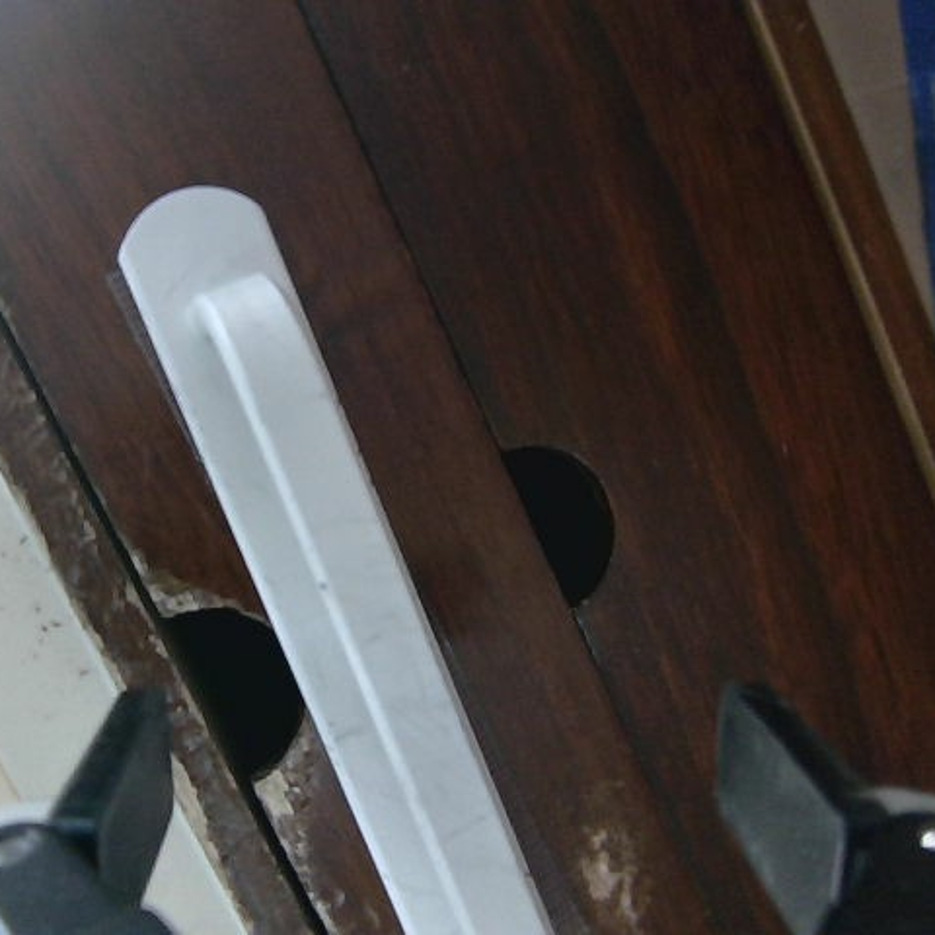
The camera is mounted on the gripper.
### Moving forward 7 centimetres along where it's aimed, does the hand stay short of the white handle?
No

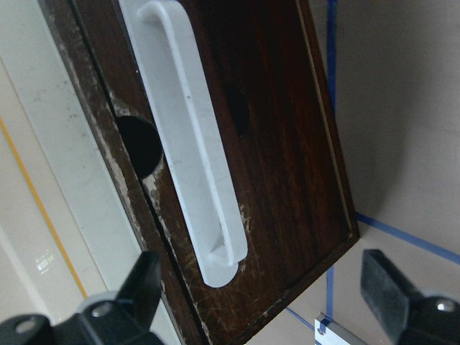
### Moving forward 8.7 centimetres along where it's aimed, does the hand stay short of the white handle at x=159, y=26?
No

